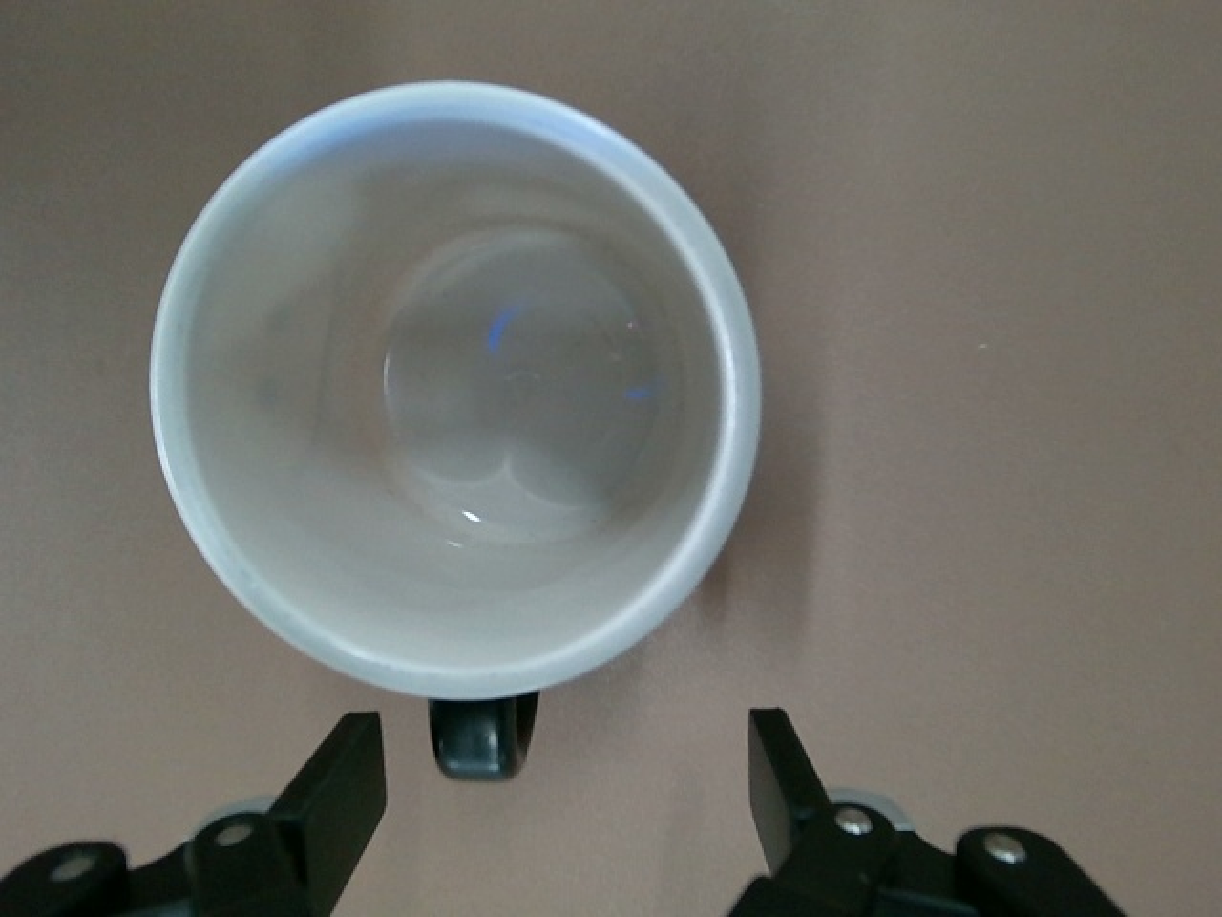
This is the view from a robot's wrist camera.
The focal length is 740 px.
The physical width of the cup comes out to 9.4 cm.
